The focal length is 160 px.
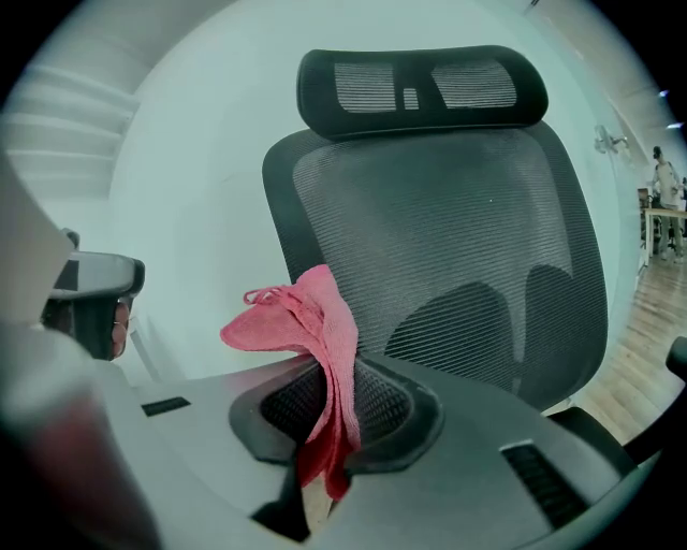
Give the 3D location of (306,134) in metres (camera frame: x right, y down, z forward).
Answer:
(-0.059, -0.219, 0.209)

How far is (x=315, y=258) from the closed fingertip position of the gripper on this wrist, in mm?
112

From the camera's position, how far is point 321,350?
0.091 metres

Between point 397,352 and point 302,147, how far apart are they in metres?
0.307

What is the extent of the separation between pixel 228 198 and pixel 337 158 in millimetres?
283

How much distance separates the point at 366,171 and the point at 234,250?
293 mm

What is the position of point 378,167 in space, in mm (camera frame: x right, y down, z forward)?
(45, -135, 184)

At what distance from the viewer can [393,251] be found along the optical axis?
0.172 m

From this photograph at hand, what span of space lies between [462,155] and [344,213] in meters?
0.184

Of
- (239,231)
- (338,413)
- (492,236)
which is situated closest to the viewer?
(338,413)

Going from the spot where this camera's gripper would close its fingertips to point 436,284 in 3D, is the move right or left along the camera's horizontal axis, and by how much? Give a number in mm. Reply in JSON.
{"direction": "right", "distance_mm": 105}

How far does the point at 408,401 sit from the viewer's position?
0.052 m

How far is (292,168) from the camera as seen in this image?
0.690ft

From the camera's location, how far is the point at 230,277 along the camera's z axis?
29.8 centimetres

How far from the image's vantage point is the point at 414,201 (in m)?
0.177

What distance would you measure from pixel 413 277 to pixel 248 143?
0.445 metres

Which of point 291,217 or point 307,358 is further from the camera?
point 291,217

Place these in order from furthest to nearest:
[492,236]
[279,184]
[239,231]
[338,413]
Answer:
1. [239,231]
2. [279,184]
3. [492,236]
4. [338,413]

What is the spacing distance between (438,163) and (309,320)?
0.234m

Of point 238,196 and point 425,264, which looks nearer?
point 425,264

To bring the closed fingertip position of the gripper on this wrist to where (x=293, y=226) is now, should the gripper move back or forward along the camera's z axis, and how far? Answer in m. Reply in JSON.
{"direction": "forward", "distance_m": 0.088}

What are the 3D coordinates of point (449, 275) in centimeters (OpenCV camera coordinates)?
(11.3, 0.3, 15.6)

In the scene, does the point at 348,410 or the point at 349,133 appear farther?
the point at 349,133

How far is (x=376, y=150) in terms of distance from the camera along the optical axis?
183 millimetres

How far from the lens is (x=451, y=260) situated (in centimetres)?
15.7

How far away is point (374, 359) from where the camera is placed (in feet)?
0.280

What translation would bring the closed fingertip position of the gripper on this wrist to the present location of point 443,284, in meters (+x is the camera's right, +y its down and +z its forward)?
(0.114, -0.041, 0.050)
